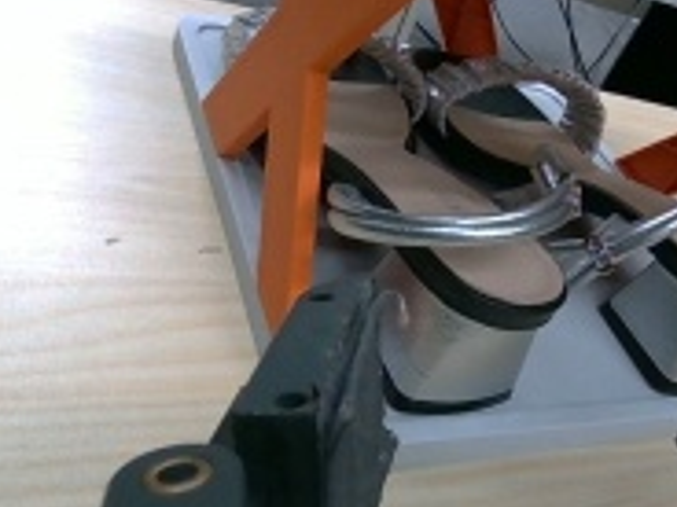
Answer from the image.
**Question:** So how far away from us is the spot at <491, 23> in this picture? Tell me briefly.
**Answer:** Close to 45.0 cm.

**Question:** Who's farther from the camera here, the spot at <277, 134> or the spot at <373, 115>? Answer in a sentence.
**Answer:** That would be the spot at <373, 115>.

**Question:** What's the distance to the spot at <458, 479> from the camera position? Tell me briefly.
**Answer:** Approximately 25.4 cm.

**Question:** Which has more distance from the camera: the spot at <369, 112> or the spot at <27, 192>? Tell me briefly.
**Answer:** The spot at <369, 112>, by depth.

**Question:** Say the depth of the spot at <384, 115>. Answer in a sentence.
**Answer:** It's about 36.8 cm away.

**Question:** Find the distance between the spot at <458, 479> and the spot at <369, 112>. Tell me briefly.
**Answer:** About 17.7 cm, straight-line.

